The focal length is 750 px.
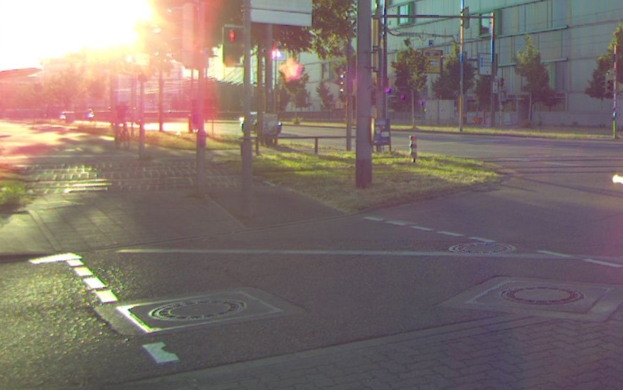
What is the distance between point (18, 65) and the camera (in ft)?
245

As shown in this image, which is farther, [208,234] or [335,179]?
[335,179]

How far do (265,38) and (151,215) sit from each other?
2060 cm

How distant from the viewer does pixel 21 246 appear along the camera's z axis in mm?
9633

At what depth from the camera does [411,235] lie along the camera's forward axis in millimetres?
9175

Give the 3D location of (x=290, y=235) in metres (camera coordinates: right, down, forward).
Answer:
(-0.22, 0.47, 9.63)

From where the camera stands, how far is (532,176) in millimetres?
15376

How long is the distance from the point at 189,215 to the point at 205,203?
1.10 meters

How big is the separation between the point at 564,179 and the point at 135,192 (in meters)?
8.11

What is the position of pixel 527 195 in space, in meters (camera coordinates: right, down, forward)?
(3.71, 0.03, 12.58)

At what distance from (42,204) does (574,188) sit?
8999 mm

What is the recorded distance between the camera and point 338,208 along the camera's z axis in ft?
40.4

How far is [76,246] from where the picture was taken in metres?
9.71

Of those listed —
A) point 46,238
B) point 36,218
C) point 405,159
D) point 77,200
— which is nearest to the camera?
point 46,238

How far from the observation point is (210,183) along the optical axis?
15570 mm

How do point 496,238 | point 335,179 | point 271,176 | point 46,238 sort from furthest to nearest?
point 271,176, point 335,179, point 46,238, point 496,238

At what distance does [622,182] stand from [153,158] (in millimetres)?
13207

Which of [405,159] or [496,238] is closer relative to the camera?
[496,238]

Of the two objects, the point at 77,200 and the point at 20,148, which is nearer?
the point at 77,200

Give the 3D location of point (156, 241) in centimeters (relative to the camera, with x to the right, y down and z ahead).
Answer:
(-184, 51, 984)

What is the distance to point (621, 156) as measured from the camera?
1938 cm

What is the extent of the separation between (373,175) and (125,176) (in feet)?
17.6

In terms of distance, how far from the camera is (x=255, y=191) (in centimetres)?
1417
